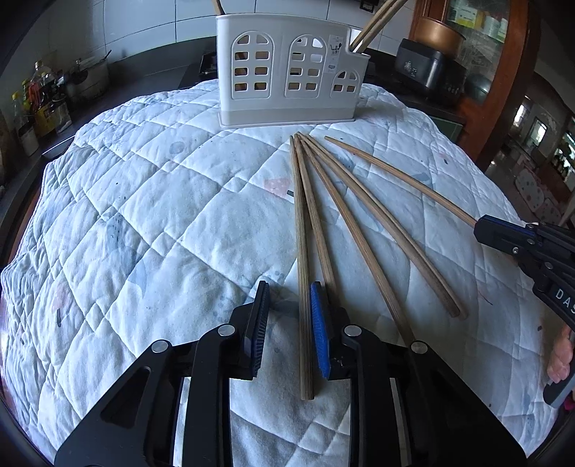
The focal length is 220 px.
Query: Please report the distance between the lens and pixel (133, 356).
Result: 8.9 centimeters
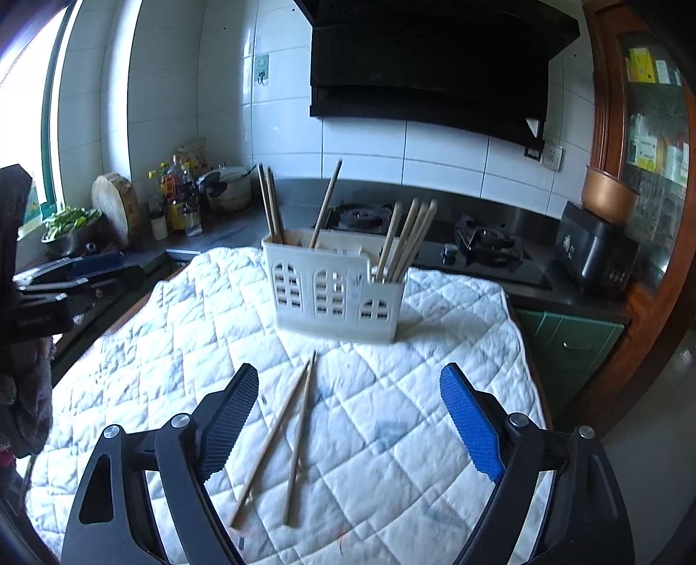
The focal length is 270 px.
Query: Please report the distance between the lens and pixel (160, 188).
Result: 80.7 centimeters
